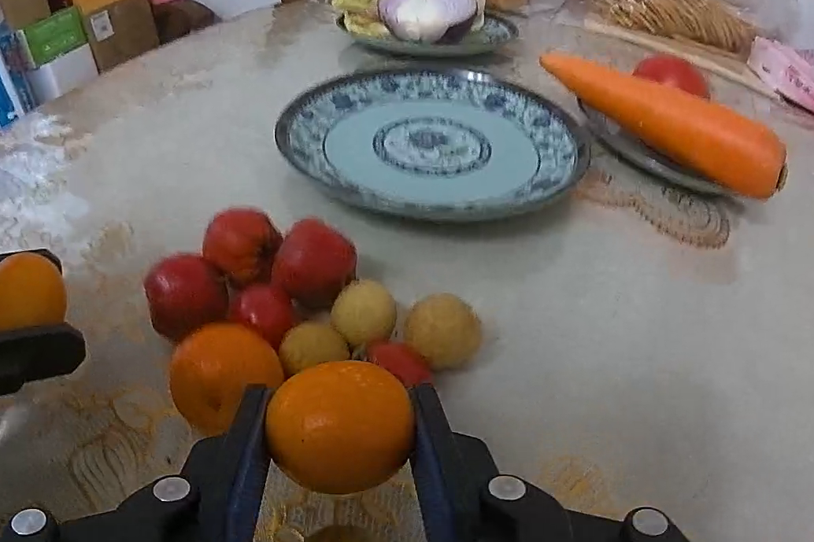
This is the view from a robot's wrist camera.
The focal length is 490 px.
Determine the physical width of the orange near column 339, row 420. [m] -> 0.033 meters
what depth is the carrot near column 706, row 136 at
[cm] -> 20.4 centimeters
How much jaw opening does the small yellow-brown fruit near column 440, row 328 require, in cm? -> 2.5 centimeters
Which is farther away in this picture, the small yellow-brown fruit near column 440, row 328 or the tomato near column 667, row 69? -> the tomato
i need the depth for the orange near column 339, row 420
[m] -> 0.099 meters
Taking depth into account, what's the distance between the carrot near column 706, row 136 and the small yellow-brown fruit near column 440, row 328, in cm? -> 20.0 centimeters
